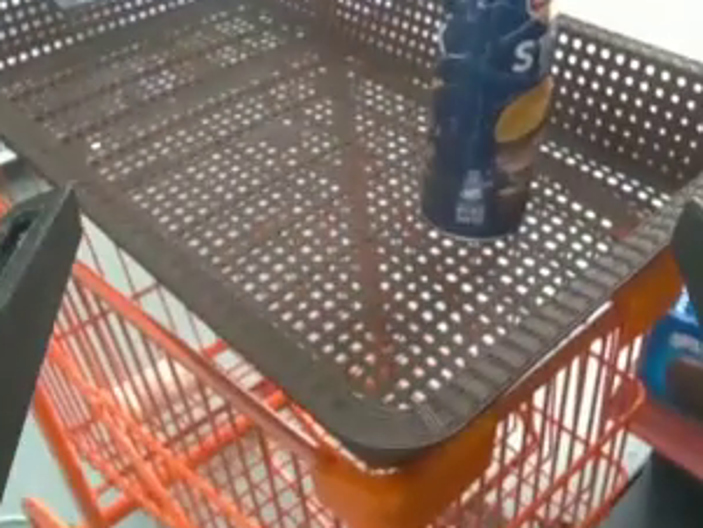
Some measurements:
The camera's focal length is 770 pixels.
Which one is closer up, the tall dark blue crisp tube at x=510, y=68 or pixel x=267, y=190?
The tall dark blue crisp tube at x=510, y=68
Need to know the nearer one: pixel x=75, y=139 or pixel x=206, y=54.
Pixel x=75, y=139
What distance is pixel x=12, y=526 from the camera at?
Approximately 46.2 in
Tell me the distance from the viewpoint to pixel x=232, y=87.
Approximately 23.5 in
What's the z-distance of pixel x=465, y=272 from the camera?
Approximately 17.7 in
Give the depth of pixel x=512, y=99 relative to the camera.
Approximately 15.7 in
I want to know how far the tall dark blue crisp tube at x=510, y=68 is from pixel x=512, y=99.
Approximately 0.7 in
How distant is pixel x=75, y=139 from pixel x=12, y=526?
Approximately 34.3 in
